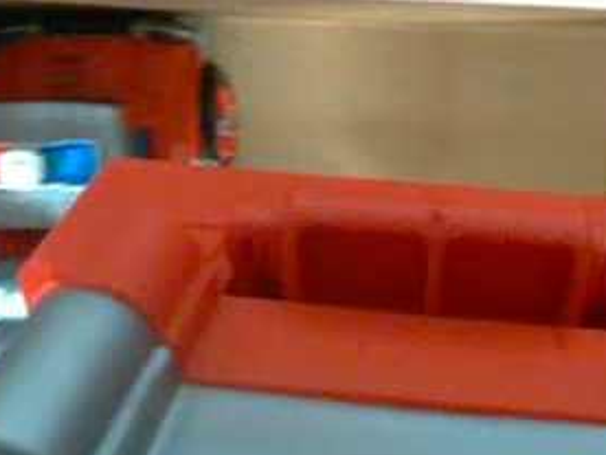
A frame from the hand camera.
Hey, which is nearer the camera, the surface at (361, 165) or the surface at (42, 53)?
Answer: The surface at (42, 53)
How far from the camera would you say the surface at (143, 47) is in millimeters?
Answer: 186mm
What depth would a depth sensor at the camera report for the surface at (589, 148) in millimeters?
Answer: 217mm
